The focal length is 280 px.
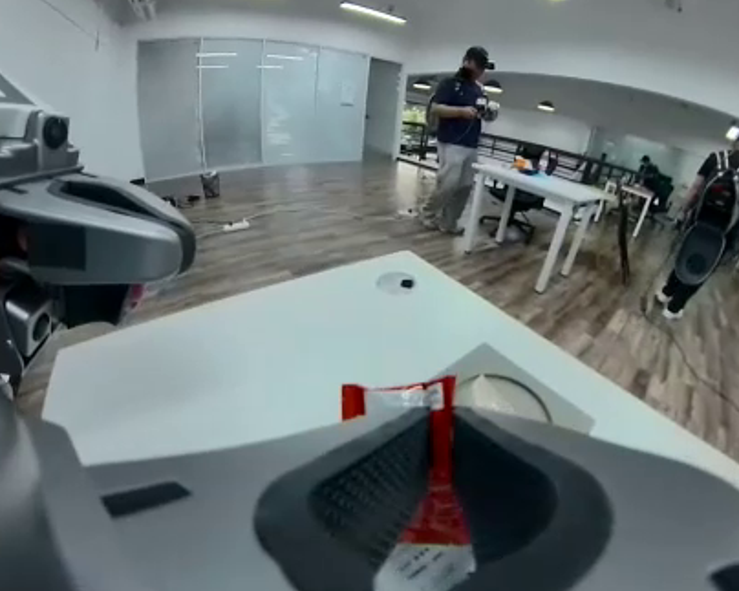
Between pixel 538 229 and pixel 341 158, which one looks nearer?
pixel 538 229

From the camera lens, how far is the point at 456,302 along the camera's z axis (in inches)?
15.73

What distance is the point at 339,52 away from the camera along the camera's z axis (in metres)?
4.28

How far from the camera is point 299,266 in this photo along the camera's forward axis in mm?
1993

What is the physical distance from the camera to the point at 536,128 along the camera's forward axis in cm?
418.6

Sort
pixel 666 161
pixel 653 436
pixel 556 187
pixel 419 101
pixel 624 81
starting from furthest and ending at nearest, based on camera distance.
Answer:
pixel 419 101 > pixel 666 161 > pixel 624 81 > pixel 556 187 > pixel 653 436

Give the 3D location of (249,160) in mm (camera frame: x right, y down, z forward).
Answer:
(-2273, -2378, 4729)

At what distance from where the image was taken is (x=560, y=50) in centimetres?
242.9

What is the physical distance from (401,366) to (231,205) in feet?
11.06

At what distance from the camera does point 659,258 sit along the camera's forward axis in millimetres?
2240

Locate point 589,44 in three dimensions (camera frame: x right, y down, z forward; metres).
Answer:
(2.748, -3.442, 2.062)

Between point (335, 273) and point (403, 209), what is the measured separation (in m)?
2.79

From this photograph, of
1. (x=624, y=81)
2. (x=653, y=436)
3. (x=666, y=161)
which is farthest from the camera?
(x=666, y=161)

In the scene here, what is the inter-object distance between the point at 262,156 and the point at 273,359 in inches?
217.03

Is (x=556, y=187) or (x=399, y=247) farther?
(x=399, y=247)

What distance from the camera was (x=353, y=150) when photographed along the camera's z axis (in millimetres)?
5500

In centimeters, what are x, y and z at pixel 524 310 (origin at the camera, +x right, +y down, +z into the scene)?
(96.8, 10.8, 156.5)

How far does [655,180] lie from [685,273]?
154.22 inches

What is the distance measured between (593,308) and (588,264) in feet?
2.68

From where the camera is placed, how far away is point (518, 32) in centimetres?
277.8

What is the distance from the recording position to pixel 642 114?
2.58 meters

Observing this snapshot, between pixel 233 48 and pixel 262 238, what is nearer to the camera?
pixel 262 238

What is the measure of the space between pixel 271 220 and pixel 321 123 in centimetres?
342.4
